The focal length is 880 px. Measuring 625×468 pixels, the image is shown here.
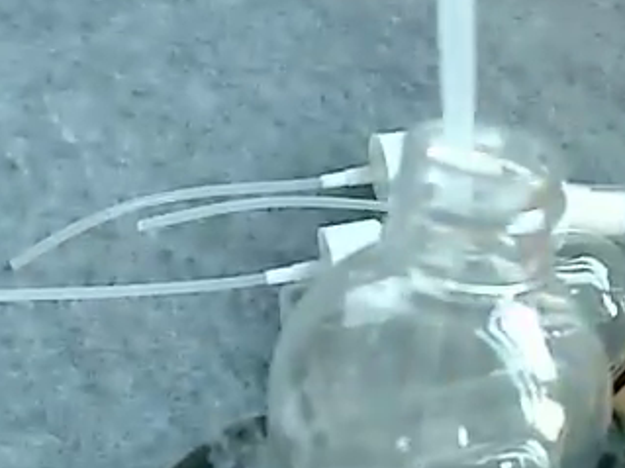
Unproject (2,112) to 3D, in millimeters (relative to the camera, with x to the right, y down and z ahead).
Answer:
(-93, -37, 289)

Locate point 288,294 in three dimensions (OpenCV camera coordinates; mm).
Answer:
(-7, 18, 260)

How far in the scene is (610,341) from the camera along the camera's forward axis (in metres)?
0.229

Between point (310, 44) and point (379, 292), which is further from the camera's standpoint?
point (310, 44)

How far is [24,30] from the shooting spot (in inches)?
12.02

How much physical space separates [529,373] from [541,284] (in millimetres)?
12

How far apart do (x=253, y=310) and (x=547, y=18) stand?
0.155 meters

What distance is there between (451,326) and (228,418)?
0.143m

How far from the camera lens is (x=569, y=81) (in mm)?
304

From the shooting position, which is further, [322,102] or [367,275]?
[322,102]

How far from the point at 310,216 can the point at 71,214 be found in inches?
2.70

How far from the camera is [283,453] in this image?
0.112m

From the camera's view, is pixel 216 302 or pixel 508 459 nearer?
pixel 508 459

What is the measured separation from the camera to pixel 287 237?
271mm

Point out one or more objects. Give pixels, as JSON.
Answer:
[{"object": "clear bottle", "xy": [428, 388]}]

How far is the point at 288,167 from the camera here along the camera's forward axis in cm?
28.3

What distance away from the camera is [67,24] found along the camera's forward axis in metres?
0.308

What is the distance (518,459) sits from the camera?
11.3cm
